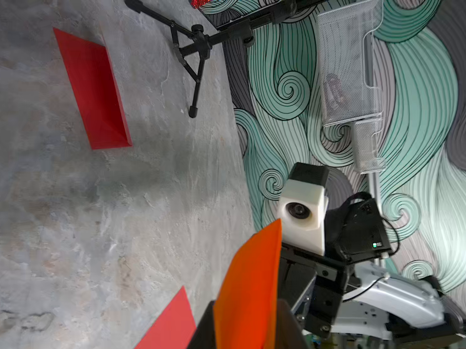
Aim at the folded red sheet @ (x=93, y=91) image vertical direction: up
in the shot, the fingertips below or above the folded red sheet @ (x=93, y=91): below
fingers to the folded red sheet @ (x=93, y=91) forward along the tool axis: 215 mm
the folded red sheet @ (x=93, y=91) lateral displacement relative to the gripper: left 185 mm
